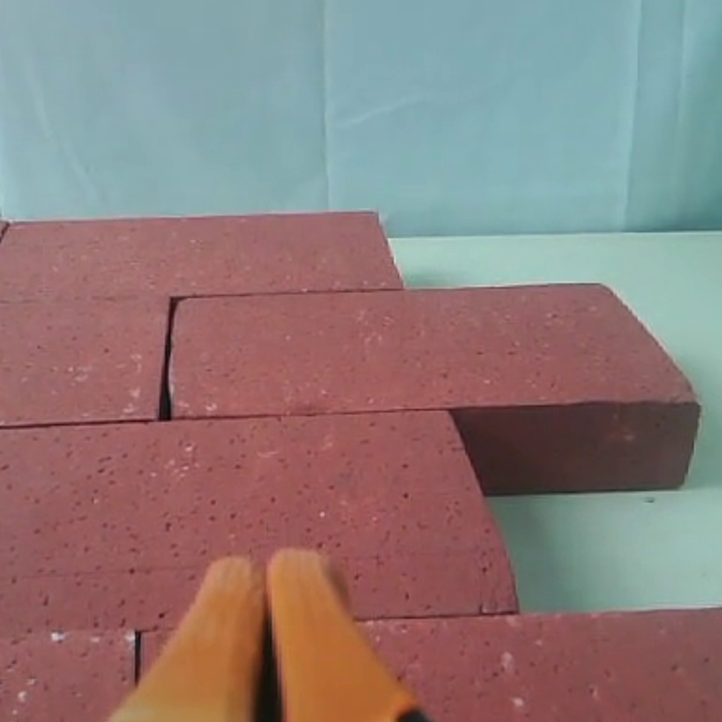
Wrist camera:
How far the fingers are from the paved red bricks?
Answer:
23.3 centimeters
